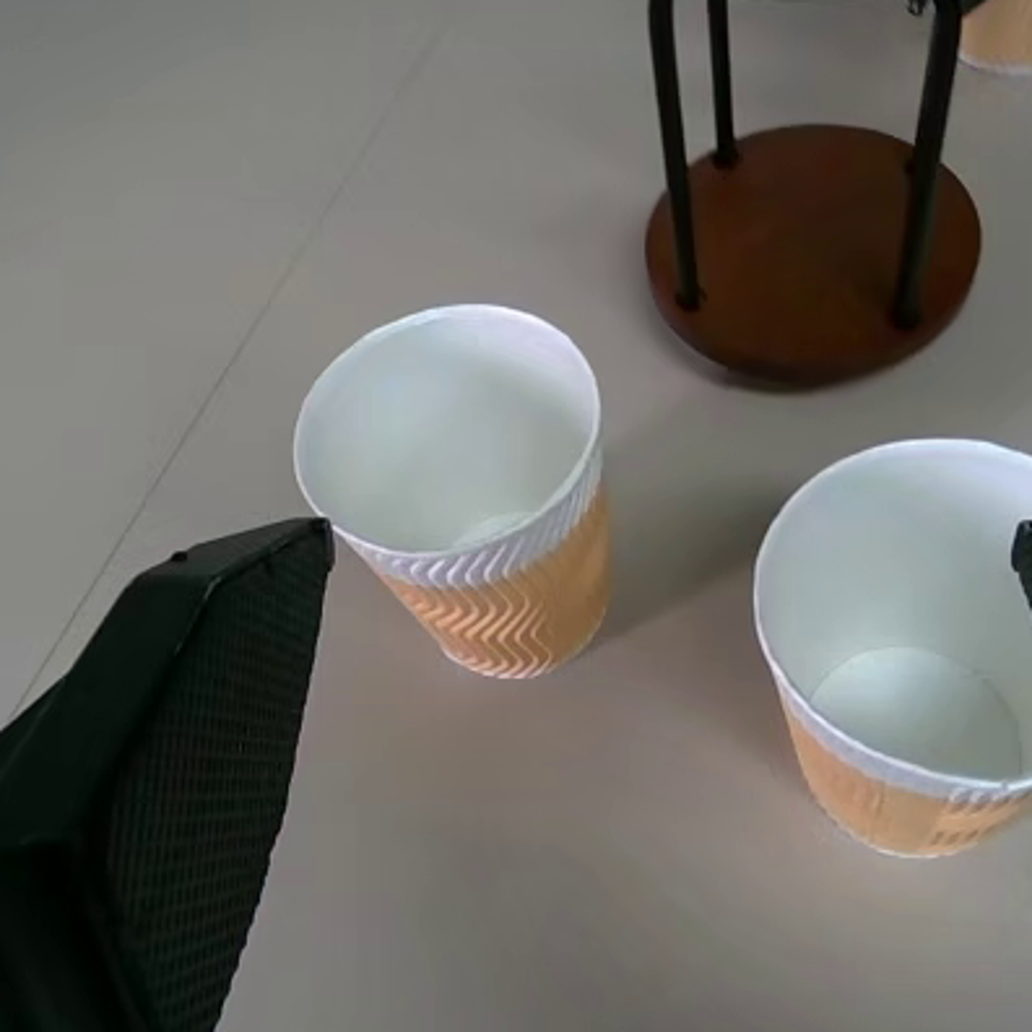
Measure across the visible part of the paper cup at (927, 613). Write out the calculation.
Physical size ≈ 9.3 cm
Endpoints: (873, 842), (968, 443)
Apparent size = √((968 − 873)² + (842 − 443)²) = 410 px
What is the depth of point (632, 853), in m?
0.264
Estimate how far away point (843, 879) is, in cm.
25.1
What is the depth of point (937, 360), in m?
0.327
